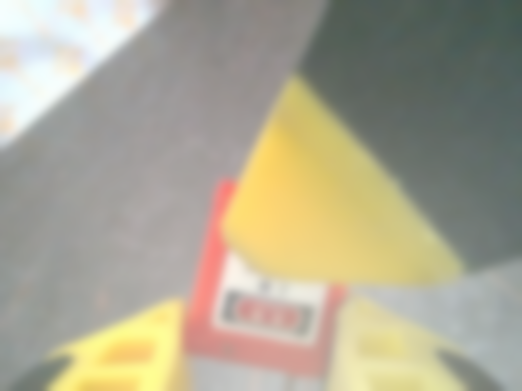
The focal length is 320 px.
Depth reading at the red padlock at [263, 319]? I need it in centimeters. 7.4
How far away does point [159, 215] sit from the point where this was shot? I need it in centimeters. 35.4
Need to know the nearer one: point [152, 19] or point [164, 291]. point [164, 291]
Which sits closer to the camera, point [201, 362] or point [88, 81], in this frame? point [201, 362]
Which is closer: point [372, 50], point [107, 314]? point [372, 50]
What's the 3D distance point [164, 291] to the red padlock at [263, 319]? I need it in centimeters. 25.3
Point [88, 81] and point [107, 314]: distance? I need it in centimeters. 42.8
